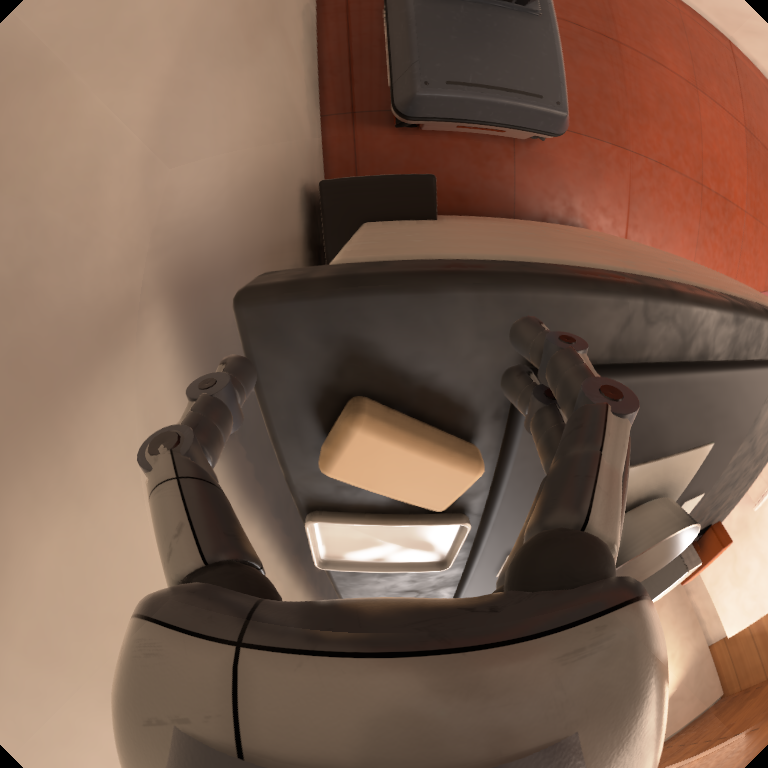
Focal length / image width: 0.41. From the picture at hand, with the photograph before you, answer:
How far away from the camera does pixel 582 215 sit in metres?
0.851

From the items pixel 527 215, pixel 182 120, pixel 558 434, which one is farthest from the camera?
pixel 527 215

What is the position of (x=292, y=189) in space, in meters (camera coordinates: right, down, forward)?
(-0.172, -0.365, 0.502)

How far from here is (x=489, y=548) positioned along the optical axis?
9.76 inches

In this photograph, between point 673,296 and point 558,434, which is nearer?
point 558,434

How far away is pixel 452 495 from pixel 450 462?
0.029 m

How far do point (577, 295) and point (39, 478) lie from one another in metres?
0.281

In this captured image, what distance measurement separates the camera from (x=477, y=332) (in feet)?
0.502

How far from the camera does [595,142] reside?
0.697 metres

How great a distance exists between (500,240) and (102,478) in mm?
358

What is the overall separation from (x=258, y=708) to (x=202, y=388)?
10.3 centimetres

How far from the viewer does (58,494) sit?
0.287ft

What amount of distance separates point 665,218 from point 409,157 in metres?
1.074

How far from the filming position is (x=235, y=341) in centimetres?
31.1

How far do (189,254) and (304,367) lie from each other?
165 mm

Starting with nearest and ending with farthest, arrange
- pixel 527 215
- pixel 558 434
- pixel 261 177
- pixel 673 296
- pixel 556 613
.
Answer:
pixel 556 613 → pixel 558 434 → pixel 673 296 → pixel 261 177 → pixel 527 215

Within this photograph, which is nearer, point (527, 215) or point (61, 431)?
point (61, 431)

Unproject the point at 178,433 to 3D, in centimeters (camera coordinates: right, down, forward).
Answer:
(-6.0, 1.4, 7.9)

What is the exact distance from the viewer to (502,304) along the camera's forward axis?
145mm

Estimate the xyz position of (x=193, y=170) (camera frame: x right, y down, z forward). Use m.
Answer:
(-0.167, -0.187, 0.198)

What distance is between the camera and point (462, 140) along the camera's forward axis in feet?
2.453

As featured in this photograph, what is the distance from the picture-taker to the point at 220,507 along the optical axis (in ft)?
0.203

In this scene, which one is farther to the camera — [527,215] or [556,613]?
[527,215]
